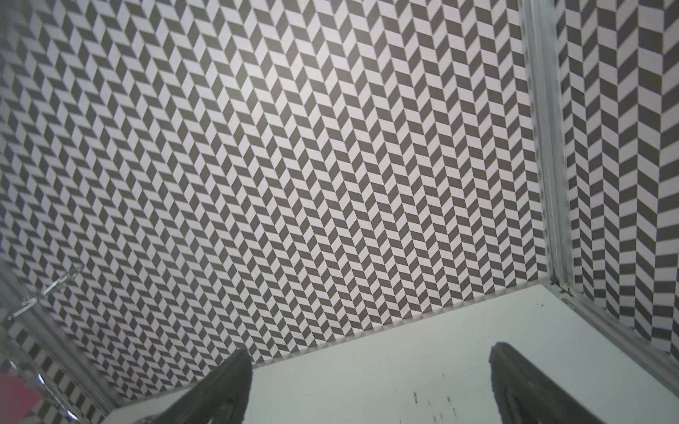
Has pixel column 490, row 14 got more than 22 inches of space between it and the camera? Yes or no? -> no
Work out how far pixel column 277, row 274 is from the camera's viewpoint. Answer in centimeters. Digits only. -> 53.6
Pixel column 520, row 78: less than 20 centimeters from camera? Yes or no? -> no
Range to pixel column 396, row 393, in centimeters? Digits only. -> 39.7
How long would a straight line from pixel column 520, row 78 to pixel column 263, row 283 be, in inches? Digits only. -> 24.7
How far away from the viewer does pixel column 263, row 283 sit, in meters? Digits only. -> 0.542
